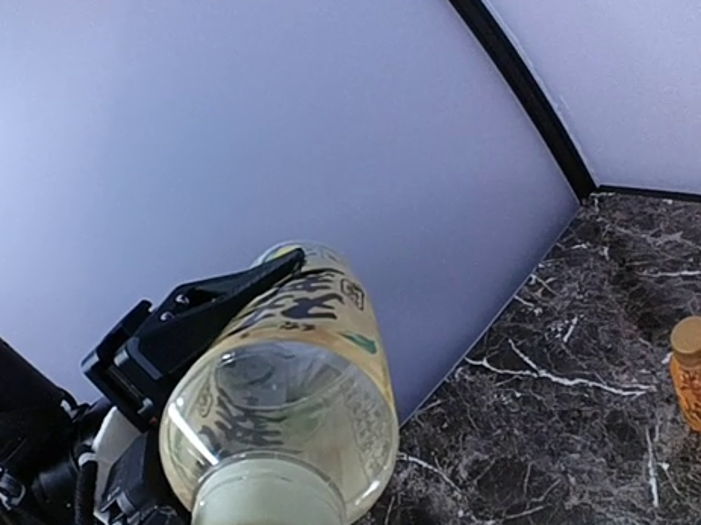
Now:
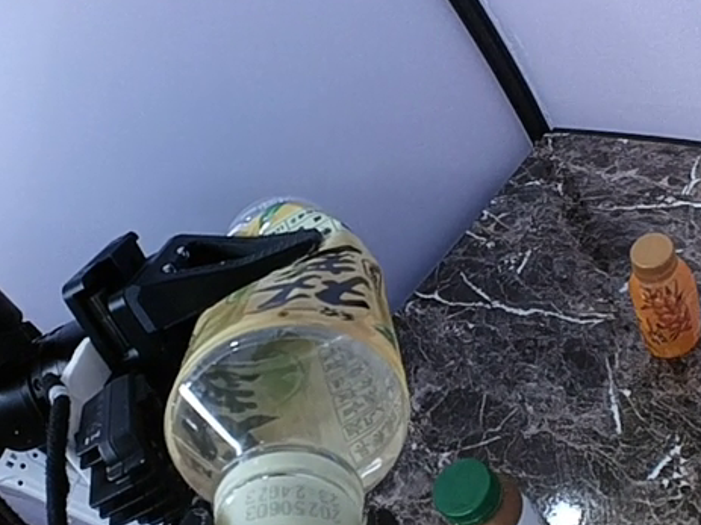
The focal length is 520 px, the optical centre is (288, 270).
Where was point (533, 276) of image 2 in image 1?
[579, 344]
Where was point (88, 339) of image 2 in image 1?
moved
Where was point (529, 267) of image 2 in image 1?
[575, 335]
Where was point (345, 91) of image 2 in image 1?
[395, 162]
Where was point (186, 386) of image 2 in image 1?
moved
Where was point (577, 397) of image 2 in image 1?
[617, 469]
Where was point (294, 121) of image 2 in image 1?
[346, 195]
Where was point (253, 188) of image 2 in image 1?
hidden
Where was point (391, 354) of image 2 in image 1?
moved
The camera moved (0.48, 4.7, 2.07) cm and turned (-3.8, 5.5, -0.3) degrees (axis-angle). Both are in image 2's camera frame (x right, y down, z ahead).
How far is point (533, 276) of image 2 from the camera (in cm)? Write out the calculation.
Match in image 1: (579, 344)
Lens distortion: too large to triangulate
Estimated depth ≈ 57.6 cm
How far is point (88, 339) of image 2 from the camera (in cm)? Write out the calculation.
Match in image 1: it moved, so can't triangulate
Estimated depth ≈ 20.6 cm
